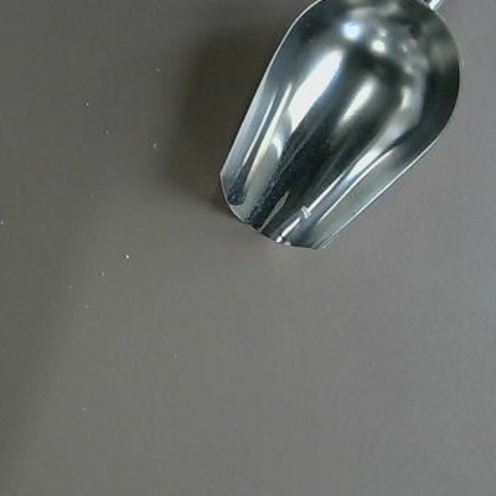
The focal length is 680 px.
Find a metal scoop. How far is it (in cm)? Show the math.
Pixel: (352, 101)
Edge pixels: (317, 2), (459, 72)
Apparent span = sqrt((459 - 317)^2 + (72 - 2)^2) = 158 px
True span ≈ 8.2 cm
Distance from the camera = focal length * true span / apparent span = 680 * 8.2 / 158 = 35.3 cm
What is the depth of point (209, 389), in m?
0.38
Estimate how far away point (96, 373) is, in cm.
37.2
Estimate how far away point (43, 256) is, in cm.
37.1
